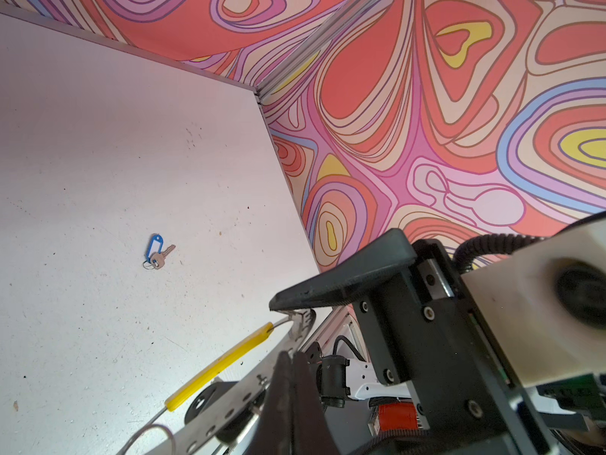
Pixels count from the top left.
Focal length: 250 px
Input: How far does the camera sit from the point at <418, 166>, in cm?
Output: approximately 68.2 centimetres
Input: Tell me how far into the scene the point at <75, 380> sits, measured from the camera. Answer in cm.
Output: approximately 31.0 centimetres
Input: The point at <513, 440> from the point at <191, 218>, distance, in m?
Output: approximately 0.514 metres
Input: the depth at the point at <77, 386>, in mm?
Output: approximately 310 millimetres
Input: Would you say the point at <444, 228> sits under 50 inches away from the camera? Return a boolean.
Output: true
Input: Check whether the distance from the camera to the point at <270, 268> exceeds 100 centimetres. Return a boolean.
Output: false
